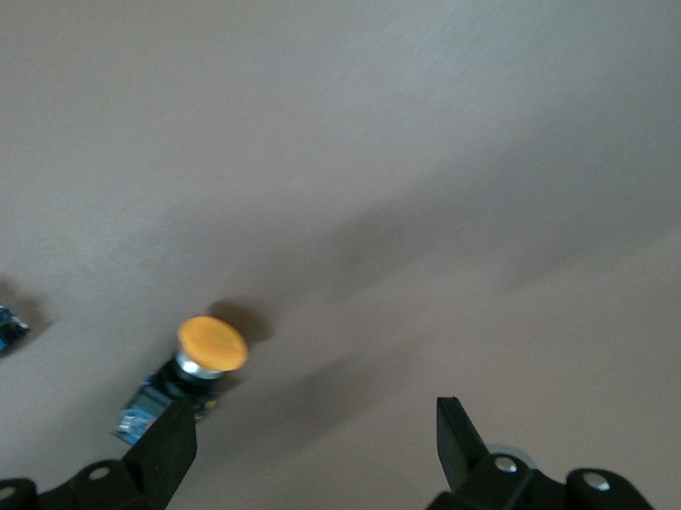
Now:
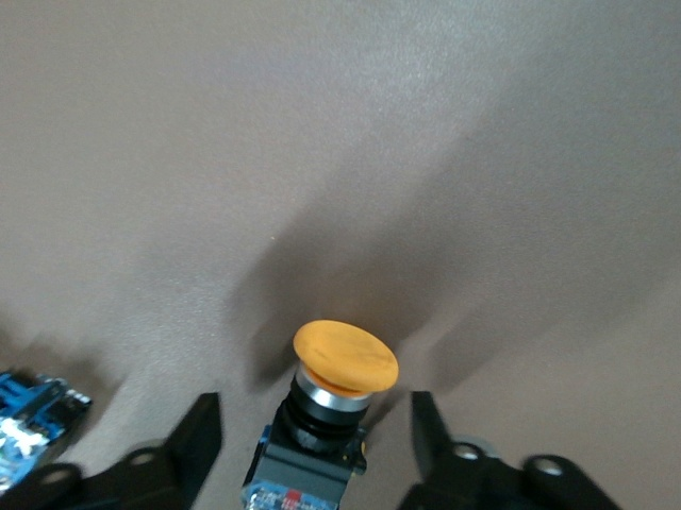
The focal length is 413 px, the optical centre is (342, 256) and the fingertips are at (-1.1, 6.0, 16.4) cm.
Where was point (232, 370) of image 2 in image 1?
[138, 331]
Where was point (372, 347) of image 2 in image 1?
[231, 343]
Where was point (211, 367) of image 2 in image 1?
[124, 326]
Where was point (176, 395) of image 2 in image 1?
[93, 339]
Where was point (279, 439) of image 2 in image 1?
[155, 385]
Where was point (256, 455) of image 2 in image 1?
[137, 392]
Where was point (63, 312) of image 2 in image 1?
[24, 264]
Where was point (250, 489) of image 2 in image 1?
[126, 411]
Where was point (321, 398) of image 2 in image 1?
[188, 368]
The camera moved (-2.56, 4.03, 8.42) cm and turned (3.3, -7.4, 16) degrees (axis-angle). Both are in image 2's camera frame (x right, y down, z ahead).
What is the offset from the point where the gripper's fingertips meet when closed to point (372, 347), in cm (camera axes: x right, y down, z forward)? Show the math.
Match in image 1: (231, 343)
Lens distortion: small
Corrected for the turn = (231, 343) rotated by (-3.3, 7.4, -16) degrees = (316, 386)
Parallax in x = 316 − 372 = -56 px
Pixels from centre = 316 − 342 = -26 px
Depth = (focal length × move right − pixels from centre × move ahead) ÷ parallax = (413 × (-2.56) − (-26) × 8.42) ÷ (-56) = (-1057.28 − (-218.92)) ÷ (-56) = -838.36 ÷ (-56) = 15.0 cm
Right of the camera = (x − centre x) × depth ÷ focal length = (372 − 342) × 15.0 ÷ 413 = 1.1 cm
Down from the camera = (y − centre y) × depth ÷ focal length = (347 − 256) × 15.0 ÷ 413 = 3.3 cm
From the fingertips = (right, down, depth) − fingertips = (1.1, 3.3, 15.0) − (-1.1, 6.0, 16.4) = (2.2, -2.7, -1.4) cm
If I closed now, would that point be between the fingertips? no
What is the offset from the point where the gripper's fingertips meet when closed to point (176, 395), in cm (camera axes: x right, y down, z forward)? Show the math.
Match in image 1: (93, 339)
Lens distortion: small
Corrected for the turn = (93, 339) rotated by (-3.3, 7.4, -16) degrees = (190, 414)
Parallax in y = 414 − 395 = 19 px
Pixels from centre = 414 − 256 = 158 px
Depth = (focal length × move down − pixels from centre × move ahead) ÷ parallax = (413 × 4.03 − 158 × 8.42) ÷ 19 = (1664.39 − 1330.36) ÷ 19 = 334.03 ÷ 19 = 17.6 cm
Right of the camera = (x − centre x) × depth ÷ focal length = (176 − 342) × 17.6 ÷ 413 = -7.1 cm
Down from the camera = (y − centre y) × depth ÷ focal length = (395 − 256) × 17.6 ÷ 413 = 5.9 cm
From the fingertips = (right, down, depth) − fingertips = (-7.1, 5.9, 17.6) − (-1.1, 6.0, 16.4) = (-6.0, -0.1, 1.2) cm
If I closed now, would that point be between the fingertips? no
